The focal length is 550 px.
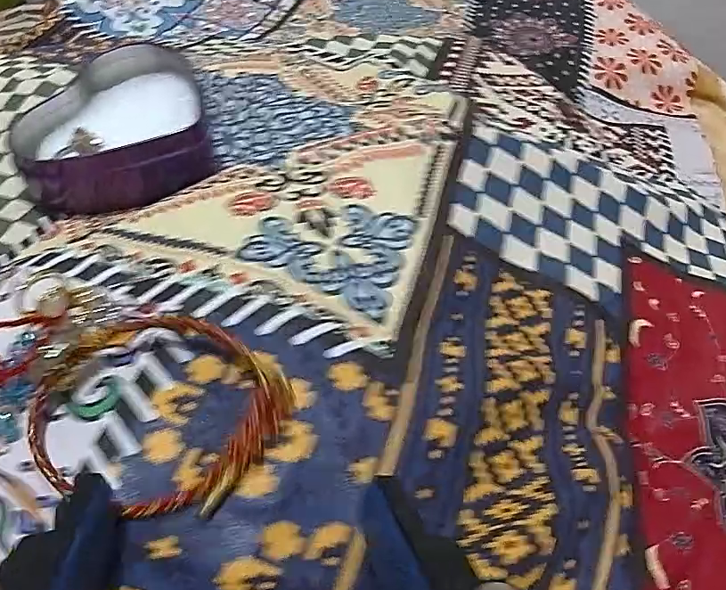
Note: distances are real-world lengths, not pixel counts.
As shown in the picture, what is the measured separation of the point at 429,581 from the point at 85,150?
0.745 ft

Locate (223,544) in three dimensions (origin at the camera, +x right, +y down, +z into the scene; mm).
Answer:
(-27, 51, 103)

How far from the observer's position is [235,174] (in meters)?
0.208

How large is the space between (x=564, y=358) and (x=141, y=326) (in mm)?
145

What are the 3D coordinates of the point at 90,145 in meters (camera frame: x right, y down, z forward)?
(-0.120, -0.071, 0.223)

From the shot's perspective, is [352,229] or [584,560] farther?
[352,229]

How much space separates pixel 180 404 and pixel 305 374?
0.110ft

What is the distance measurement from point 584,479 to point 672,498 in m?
0.047

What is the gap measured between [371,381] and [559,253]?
12.3 centimetres

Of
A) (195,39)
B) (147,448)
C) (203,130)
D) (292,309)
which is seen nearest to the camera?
(147,448)

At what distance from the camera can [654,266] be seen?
0.243m

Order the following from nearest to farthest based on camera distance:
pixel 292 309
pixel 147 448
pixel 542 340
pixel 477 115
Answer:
pixel 147 448 < pixel 292 309 < pixel 542 340 < pixel 477 115

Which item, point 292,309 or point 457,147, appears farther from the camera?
point 457,147

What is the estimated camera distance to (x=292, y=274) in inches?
6.74

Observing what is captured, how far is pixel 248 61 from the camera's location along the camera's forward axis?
31.3 cm

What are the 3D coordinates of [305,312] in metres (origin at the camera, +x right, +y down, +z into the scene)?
(-0.016, 0.005, 0.159)

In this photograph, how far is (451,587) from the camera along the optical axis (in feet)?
0.263

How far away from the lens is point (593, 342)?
0.201 meters

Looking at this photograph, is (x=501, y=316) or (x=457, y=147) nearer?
(x=501, y=316)

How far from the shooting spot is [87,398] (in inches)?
5.10

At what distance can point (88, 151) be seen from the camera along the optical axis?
22.3 centimetres

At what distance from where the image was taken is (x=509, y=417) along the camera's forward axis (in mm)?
159

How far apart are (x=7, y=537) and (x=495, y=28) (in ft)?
2.153
